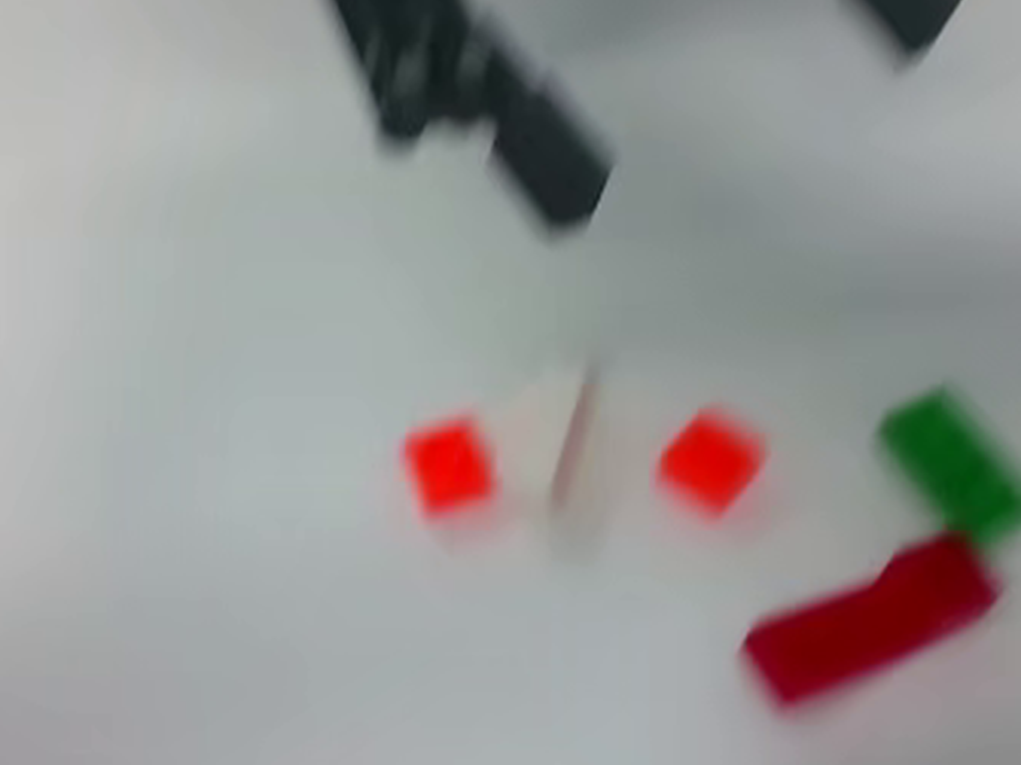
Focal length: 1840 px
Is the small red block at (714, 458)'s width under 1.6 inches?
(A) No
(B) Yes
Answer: (B)
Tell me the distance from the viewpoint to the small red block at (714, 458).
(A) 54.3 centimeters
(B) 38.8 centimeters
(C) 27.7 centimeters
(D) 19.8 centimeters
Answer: (B)
